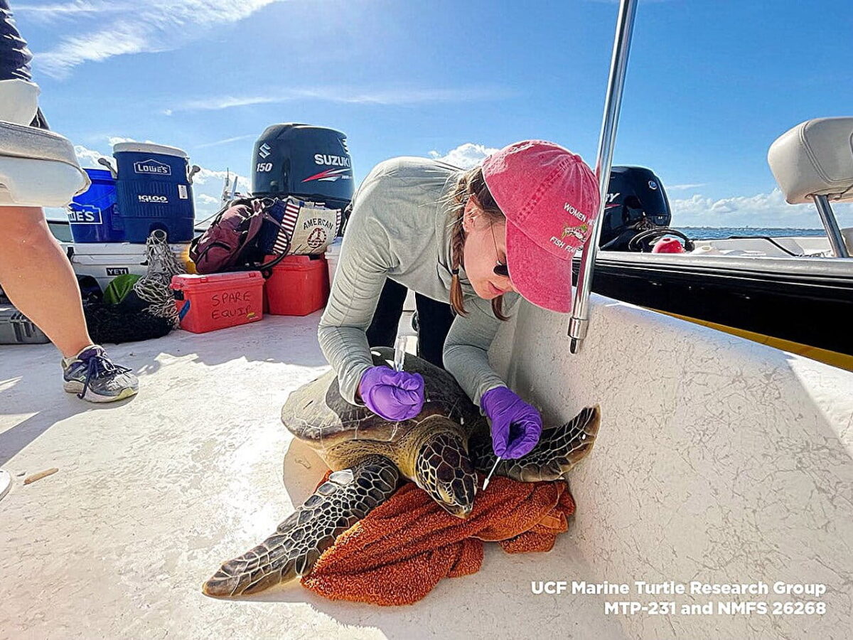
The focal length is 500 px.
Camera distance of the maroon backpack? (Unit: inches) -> 78.7 in
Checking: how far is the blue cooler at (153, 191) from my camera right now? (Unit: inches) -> 88.7 in
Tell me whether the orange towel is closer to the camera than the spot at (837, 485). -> no
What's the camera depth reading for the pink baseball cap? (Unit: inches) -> 30.2 in
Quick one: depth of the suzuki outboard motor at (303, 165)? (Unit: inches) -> 104.1 in
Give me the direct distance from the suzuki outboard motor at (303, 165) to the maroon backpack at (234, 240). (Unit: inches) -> 32.4 in
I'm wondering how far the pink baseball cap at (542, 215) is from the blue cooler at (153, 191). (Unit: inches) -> 82.2 in
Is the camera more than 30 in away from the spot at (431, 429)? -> yes
